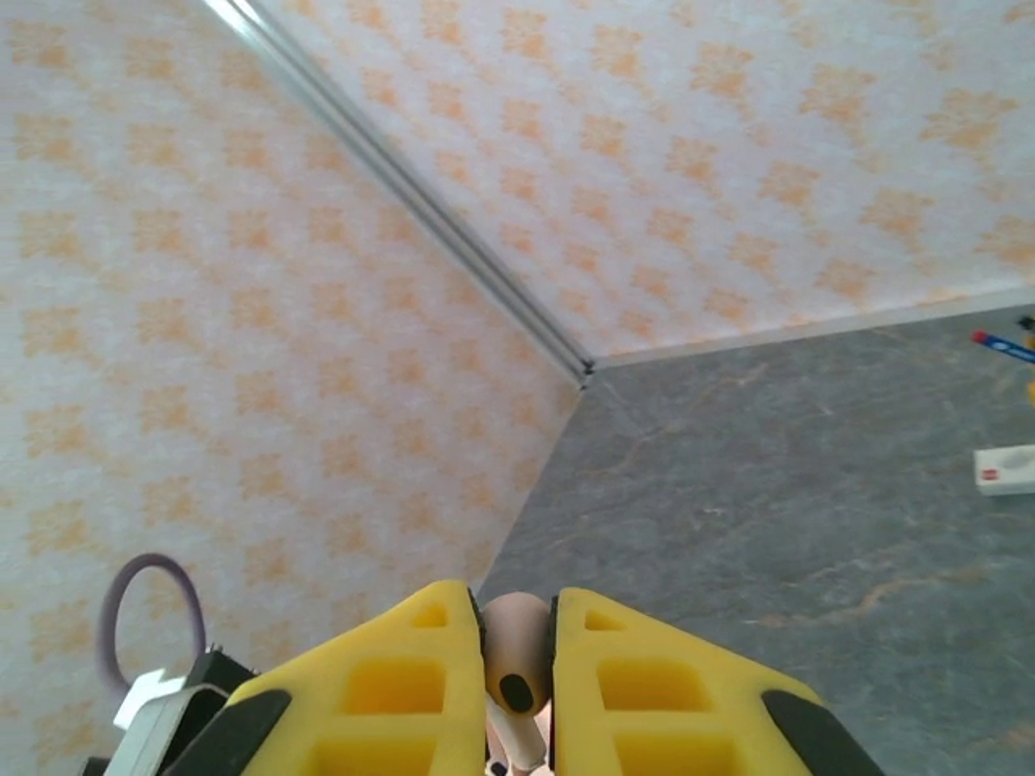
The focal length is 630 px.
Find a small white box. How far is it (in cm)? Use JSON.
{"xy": [1005, 469], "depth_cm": 43.3}
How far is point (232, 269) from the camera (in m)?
0.708
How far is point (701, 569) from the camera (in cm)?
57.0
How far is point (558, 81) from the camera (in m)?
0.619
